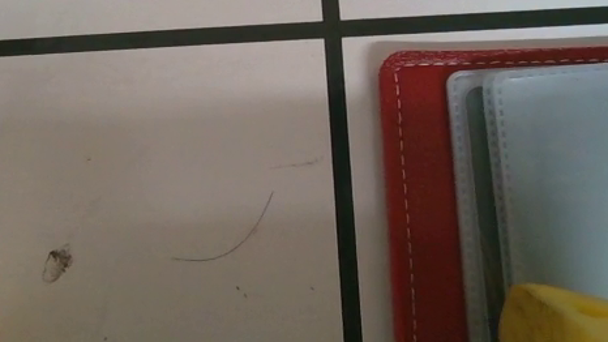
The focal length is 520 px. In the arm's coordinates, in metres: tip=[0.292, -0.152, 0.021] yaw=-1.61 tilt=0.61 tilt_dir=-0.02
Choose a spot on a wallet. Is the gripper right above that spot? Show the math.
Wallet: pixel (522, 153)
Where the gripper would land: (248, 292)
Error right in the image ~ 0.055 m
Error up in the image ~ 0.028 m
Image right, in the arm's axes = (cos(yaw), sin(yaw)) = (cos(-1.61), sin(-1.61)) = (-0.039, -0.999)
Image up, in the arm's axes = (-sin(yaw), cos(yaw)) = (0.999, -0.039)
Move = error right * image right + error up * image up = 0.055 * (-0.039, -0.999) + 0.028 * (0.999, -0.039) = (0.026, -0.056) m
Target = tip + move = (0.292, -0.152) + (0.026, -0.056) = (0.318, -0.208) m
Length of the move = sqrt(0.026**2 + (-0.056)**2) = 0.062 m
Lined up (within 0.02 m)? 0.062 >= 0.02, so no
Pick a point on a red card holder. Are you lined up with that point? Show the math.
Red card holder: pixel (427, 268)
Where the gripper would land: (248, 292)
Error right in the image ~ 0.037 m
Error up in the image ~ 0.005 m
Image right, in the arm's axes = (cos(yaw), sin(yaw)) = (cos(-1.61), sin(-1.61)) = (-0.039, -0.999)
Image up, in the arm's axes = (-sin(yaw), cos(yaw)) = (0.999, -0.039)
Move = error right * image right + error up * image up = 0.037 * (-0.039, -0.999) + 0.005 * (0.999, -0.039) = (0.004, -0.037) m
Target = tip + move = (0.292, -0.152) + (0.004, -0.037) = (0.296, -0.189) m
Length of the move = sqrt(0.004**2 + (-0.037)**2) = 0.037 m
Lined up (within 0.02 m)? 0.037 >= 0.02, so no
